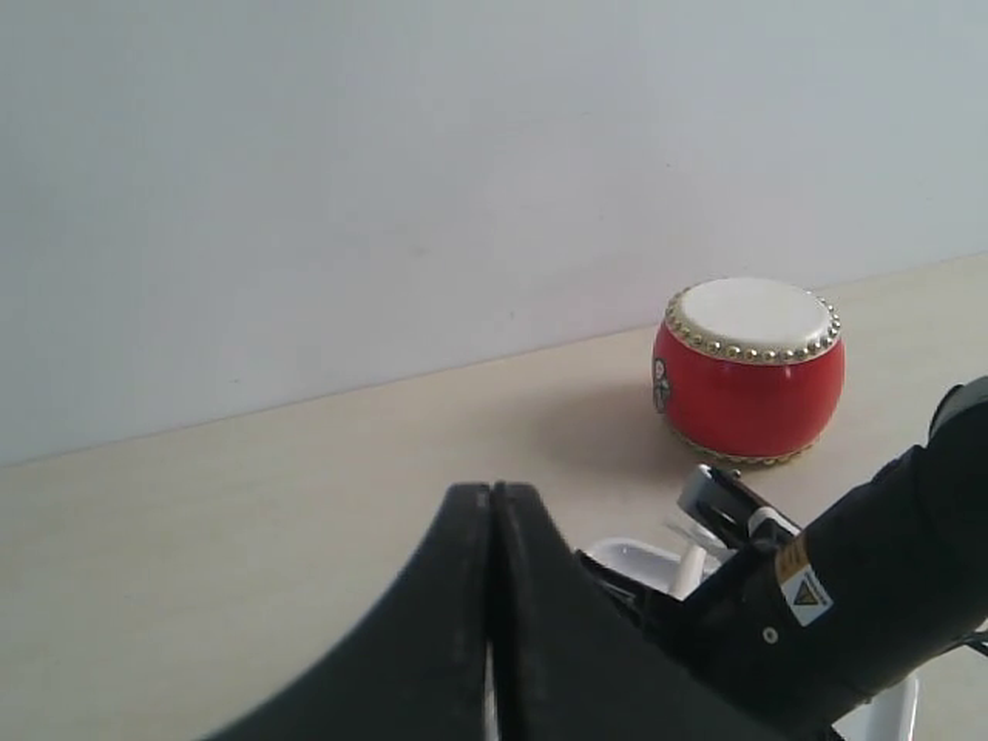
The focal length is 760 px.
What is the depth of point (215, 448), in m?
0.644
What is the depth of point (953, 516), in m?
0.242
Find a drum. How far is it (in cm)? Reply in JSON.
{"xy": [749, 348], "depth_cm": 53.4}
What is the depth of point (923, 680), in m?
0.413
